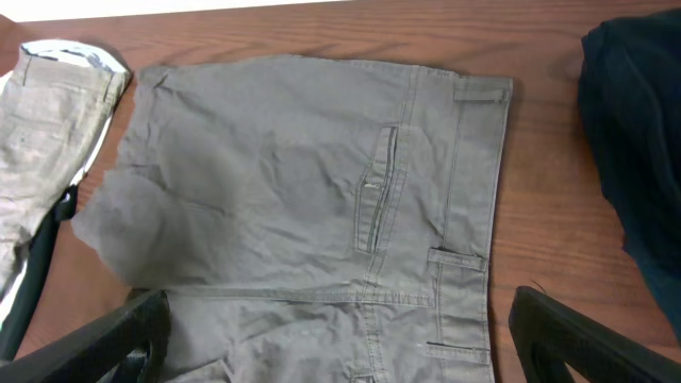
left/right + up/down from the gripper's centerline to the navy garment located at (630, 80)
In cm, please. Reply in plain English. To center the navy garment on the tool axis, the gripper moves 21.4 cm to the right and 4.0 cm up.
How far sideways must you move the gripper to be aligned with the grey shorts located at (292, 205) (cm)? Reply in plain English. The off-center distance of the grey shorts located at (292, 205) from the gripper centerline is 5.2 cm to the left.
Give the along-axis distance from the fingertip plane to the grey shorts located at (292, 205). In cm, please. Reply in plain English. Projected onto the approach axis, the distance from the fingertips to the grey shorts located at (292, 205) comes to 27.3 cm.
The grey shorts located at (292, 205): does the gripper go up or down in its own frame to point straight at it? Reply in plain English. In the gripper's own frame, pointing straight at the grey shorts located at (292, 205) requires the gripper to move down.
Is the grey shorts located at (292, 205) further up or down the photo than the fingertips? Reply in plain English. In the photo, the grey shorts located at (292, 205) appears further up.
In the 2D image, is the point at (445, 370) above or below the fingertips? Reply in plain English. The point at (445, 370) appears below the fingertips in the 2D image.
